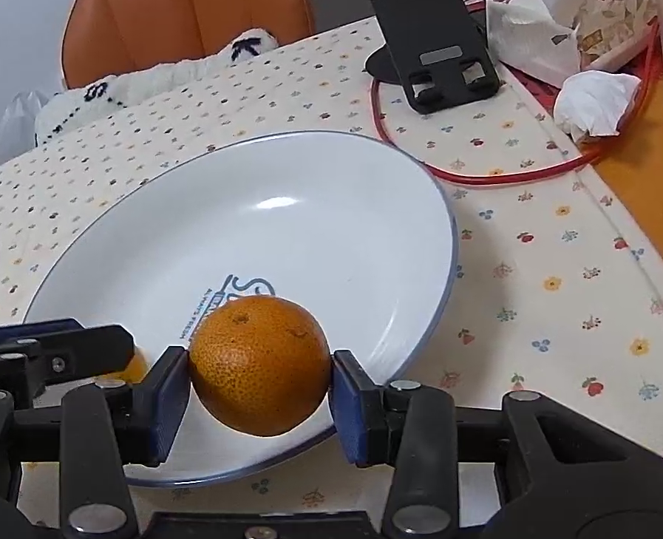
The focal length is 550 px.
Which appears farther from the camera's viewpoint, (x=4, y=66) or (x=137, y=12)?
(x=4, y=66)

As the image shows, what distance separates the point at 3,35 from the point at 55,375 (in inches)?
71.28

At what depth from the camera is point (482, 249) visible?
0.808 ft

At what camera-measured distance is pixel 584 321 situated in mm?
200

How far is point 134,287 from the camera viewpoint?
0.283 meters

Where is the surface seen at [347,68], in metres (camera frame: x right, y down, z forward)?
(0.016, -0.164, 0.434)

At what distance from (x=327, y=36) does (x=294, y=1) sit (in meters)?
0.176

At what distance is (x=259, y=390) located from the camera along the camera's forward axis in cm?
12.6

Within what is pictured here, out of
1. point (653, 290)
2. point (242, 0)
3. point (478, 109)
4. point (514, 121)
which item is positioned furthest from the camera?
point (242, 0)

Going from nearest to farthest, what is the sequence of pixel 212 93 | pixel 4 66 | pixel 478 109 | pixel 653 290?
pixel 653 290, pixel 478 109, pixel 212 93, pixel 4 66

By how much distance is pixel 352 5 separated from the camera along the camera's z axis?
5.361 ft

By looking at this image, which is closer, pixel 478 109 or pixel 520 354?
pixel 520 354

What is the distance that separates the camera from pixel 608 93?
0.823 feet

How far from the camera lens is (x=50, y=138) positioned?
2.590ft

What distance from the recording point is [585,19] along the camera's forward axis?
29.0 centimetres

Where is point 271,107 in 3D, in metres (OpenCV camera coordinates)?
(-0.045, -0.126, 0.417)

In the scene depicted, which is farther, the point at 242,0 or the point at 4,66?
the point at 4,66

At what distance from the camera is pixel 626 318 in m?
0.193

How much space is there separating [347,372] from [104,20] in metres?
0.875

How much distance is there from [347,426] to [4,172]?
561 mm

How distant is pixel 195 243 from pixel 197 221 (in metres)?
0.013

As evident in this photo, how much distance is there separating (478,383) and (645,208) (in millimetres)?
127

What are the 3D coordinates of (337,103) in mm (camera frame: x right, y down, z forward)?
(6, -121, 394)
